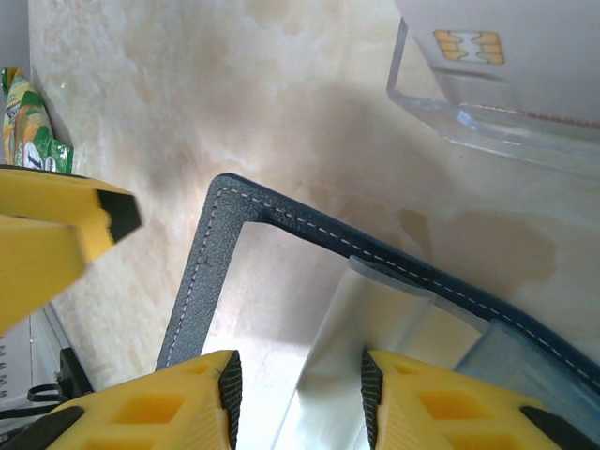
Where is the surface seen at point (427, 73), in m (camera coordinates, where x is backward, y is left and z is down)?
(-0.098, -0.034, -0.041)

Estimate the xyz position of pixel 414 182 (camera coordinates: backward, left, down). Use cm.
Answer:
(-10.3, -3.2, -1.3)

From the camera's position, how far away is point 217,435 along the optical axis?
0.07 m

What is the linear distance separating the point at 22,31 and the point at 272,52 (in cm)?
47.2

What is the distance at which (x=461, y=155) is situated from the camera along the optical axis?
3.67 inches

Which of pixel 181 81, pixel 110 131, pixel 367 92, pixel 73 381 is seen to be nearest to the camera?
pixel 367 92

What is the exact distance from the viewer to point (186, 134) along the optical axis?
0.19 metres

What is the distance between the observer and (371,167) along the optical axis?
112 mm

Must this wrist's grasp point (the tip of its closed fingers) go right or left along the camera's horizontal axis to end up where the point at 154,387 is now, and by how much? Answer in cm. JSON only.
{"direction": "left", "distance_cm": 2.9}

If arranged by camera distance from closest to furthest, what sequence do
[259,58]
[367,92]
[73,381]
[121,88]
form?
[367,92] < [259,58] < [121,88] < [73,381]

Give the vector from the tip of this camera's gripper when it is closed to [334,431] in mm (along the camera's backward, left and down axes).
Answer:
(-15, -9, 25)

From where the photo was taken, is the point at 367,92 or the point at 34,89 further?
the point at 34,89

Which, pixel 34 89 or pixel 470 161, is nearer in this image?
pixel 470 161

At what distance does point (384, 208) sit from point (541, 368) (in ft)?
0.18

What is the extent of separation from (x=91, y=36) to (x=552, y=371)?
33.4 centimetres

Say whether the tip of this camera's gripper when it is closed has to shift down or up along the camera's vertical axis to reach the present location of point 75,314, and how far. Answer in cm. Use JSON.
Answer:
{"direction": "down", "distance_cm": 5.3}

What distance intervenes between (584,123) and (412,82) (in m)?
0.04

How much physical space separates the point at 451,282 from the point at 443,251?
12mm

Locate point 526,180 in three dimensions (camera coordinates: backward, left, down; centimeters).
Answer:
(-8.4, -5.2, -1.1)

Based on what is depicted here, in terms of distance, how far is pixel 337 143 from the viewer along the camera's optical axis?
121 millimetres

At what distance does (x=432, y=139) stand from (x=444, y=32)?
0.126ft

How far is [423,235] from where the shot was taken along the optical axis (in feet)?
0.34

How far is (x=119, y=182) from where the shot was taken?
0.26m

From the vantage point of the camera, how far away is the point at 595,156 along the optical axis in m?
0.07

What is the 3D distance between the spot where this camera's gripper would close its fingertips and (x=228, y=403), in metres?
0.02

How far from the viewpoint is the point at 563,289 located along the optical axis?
8.0 centimetres

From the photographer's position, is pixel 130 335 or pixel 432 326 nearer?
pixel 432 326
